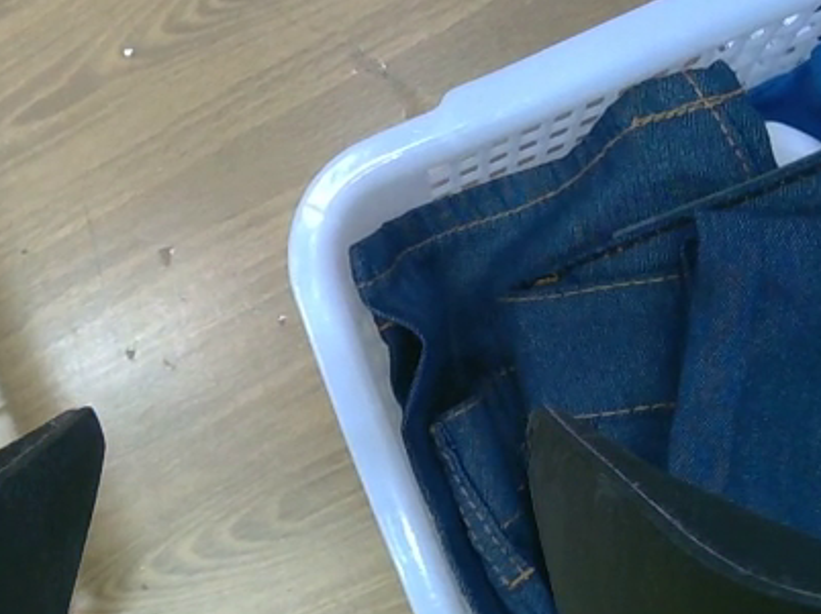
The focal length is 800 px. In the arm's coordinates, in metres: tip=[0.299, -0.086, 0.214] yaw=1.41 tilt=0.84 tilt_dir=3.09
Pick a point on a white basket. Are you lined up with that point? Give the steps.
White basket: at (760, 13)
Where the gripper would land if lowered vertically: (363, 376)
Gap right in the image: about 0.115 m
Gap up in the image: about 0.103 m
Image right, in the arm's axes = (cos(yaw), sin(yaw)) = (cos(1.41), sin(1.41)) = (0.160, 0.987)
Image up, in the arm's axes = (-sin(yaw), cos(yaw)) = (-0.987, 0.160)
Move = gap right * image right + gap up * image up = 0.115 * (0.160, 0.987) + 0.103 * (-0.987, 0.160) = (-0.083, 0.130) m
Goal = tip + move = (0.299, -0.086) + (-0.083, 0.130) = (0.216, 0.044) m
Distance to move = sqrt((-0.083)^2 + 0.130^2) = 0.154 m
Lined up (within 0.02 m)? 0.154 >= 0.02, so no
